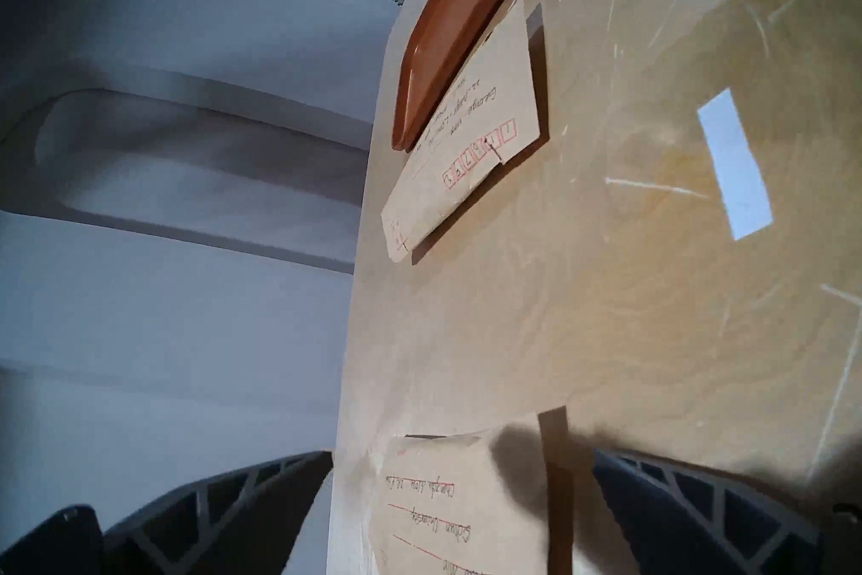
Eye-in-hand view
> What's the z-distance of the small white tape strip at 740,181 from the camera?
approximately 97 mm
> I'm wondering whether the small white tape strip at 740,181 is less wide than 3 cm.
yes
